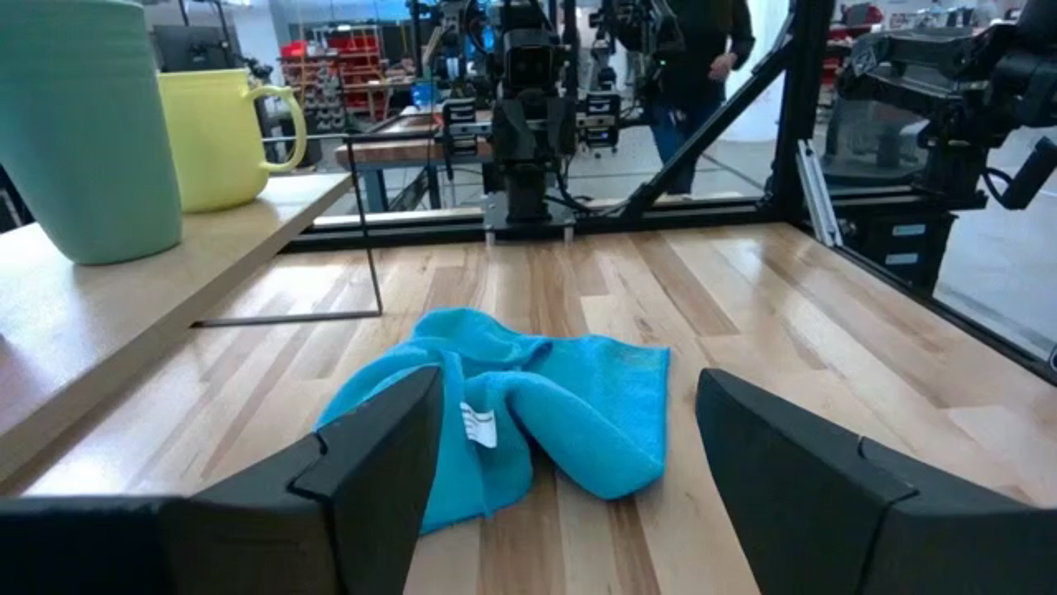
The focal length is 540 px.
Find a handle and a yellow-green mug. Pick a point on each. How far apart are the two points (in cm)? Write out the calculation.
Handle: pixel (294, 114), depth: about 38.3 cm
Yellow-green mug: pixel (207, 98), depth: about 34.8 cm
Gap across the image: about 4.3 cm
Depth gap = 38.3 - 34.8 = 3.5 cm
Distance = sqrt(gap across the image^2 + depth gap^2) = sqrt(4.3^2 + 3.5^2) = 5.5 cm
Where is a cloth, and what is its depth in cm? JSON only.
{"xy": [549, 397], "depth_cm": 30.6}
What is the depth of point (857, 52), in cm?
93.8
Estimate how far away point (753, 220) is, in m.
0.753
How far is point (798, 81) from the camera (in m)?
0.677
